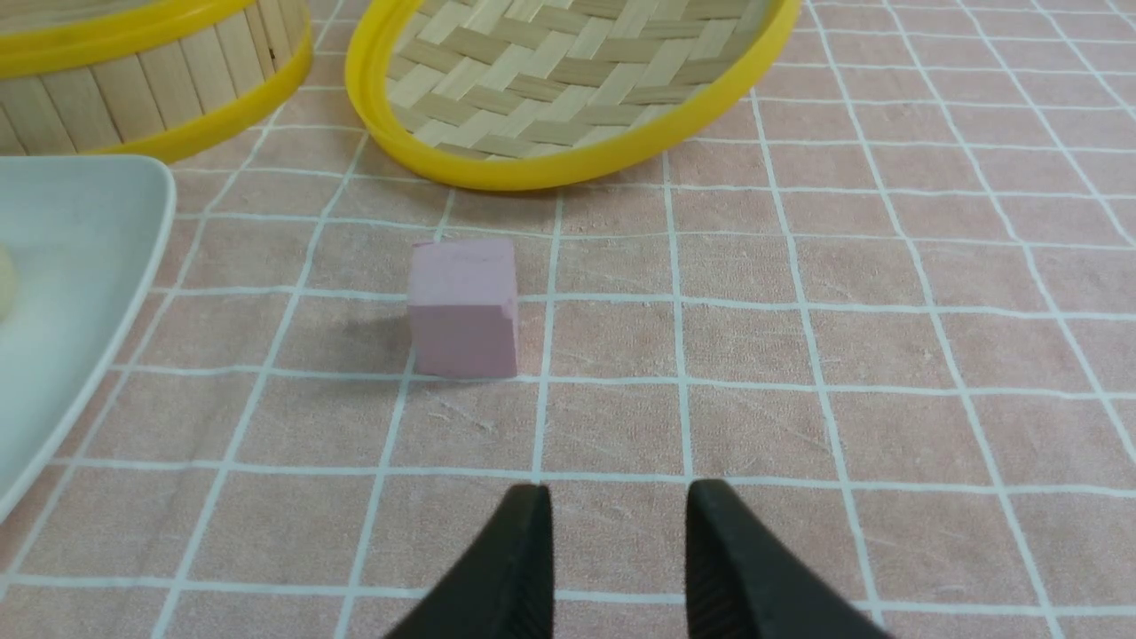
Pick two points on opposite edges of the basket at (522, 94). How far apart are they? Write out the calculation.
Actual span ≈ 19.1 cm
Opposite edges: (350, 94), (745, 94)
Span in pixels = 745 - 350 = 395 px
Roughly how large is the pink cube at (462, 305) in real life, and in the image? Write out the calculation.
Actual span ≈ 4.7 cm
Opposite edges: (460, 242), (466, 377)
Span in pixels = √((466 - 460)² + (377 - 242)²) = 135 px
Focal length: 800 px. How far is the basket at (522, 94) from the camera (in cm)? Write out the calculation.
Distance = focal length × actual span / span in pixels = 800 × 19.1 / 395 = 38.7 cm
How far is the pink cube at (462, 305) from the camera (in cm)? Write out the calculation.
Distance = focal length × actual span / span in pixels = 800 × 4.7 / 135 = 27.9 cm
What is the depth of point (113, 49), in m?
0.337
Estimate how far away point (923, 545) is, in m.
0.239
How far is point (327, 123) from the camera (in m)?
0.403
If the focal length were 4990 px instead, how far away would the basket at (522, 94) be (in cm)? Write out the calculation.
Distance = focal length × actual span / span in pixels = 4990 × 19.1 / 395 = 241.3 cm
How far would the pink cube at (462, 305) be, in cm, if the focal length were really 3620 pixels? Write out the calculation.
Distance = focal length × actual span / span in pixels = 3620 × 4.7 / 135 = 126.0 cm
